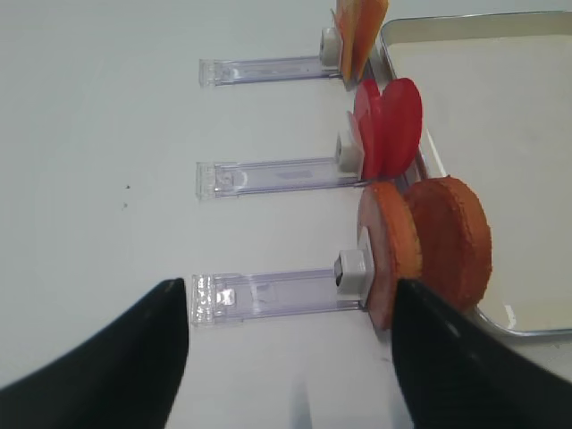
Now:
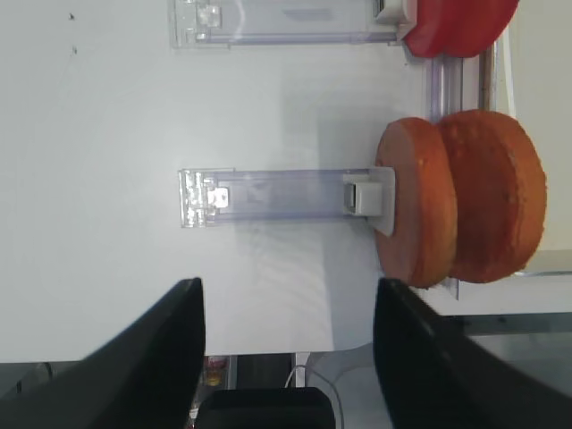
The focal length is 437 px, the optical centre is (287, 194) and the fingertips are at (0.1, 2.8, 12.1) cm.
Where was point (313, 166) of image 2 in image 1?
[306, 268]
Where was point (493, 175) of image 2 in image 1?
[438, 203]
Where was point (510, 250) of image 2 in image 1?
[469, 246]
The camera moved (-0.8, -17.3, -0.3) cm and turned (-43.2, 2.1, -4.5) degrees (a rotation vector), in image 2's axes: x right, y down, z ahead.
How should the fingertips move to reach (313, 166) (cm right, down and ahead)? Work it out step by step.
In image 1: (306, 268)
Lens distortion: small
Without the rotation = (306, 268) rotated by (43.2, -2.1, 4.5) degrees = (299, -95)
Disparity in y = -95 − 166 = -261 px
Pixels from centre = -95 − 194 = -289 px
Depth = (focal length × move down − pixels from centre × move ahead) ÷ disparity = (437 × (-17.3) − (-289) × (-0.3)) ÷ (-261) = (-7560.1 − 86.7) ÷ (-261) = -7646.8 ÷ (-261) = 29.3 cm
Right of the camera = (x − centre x) × depth ÷ focal length = (313 − 287) × 29.3 ÷ 437 = 1.7 cm
Down from the camera = (y − centre y) × depth ÷ focal length = (166 − 194) × 29.3 ÷ 437 = -1.9 cm
Offset = (right, down, depth) − fingertips = (1.7, -1.9, 29.3) − (0.1, 2.8, 12.1) = (1.6, -4.7, 17.2) cm
Would the fingertips close on that exact spot? no
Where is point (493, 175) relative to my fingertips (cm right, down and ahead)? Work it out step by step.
In image 1: (438, 203)
Lens distortion: small
Without the rotation = (438, 203) rotated by (43.2, -2.1, 4.5) degrees = (480, -178)
Disparity in y = -178 − 175 = -353 px
Pixels from centre = -178 − 194 = -372 px
Depth = (focal length × move down − pixels from centre × move ahead) ÷ disparity = (437 × (-17.3) − (-372) × (-0.3)) ÷ (-353) = (-7560.1 − 111.6) ÷ (-353) = -7671.7 ÷ (-353) = 21.7 cm
Right of the camera = (x − centre x) × depth ÷ focal length = (493 − 287) × 21.7 ÷ 437 = 10.2 cm
Down from the camera = (y − centre y) × depth ÷ focal length = (175 − 194) × 21.7 ÷ 437 = -0.9 cm
Offset = (right, down, depth) − fingertips = (10.2, -0.9, 21.7) − (0.1, 2.8, 12.1) = (10.1, -3.7, 9.6) cm
Would the fingertips close on that exact spot? no
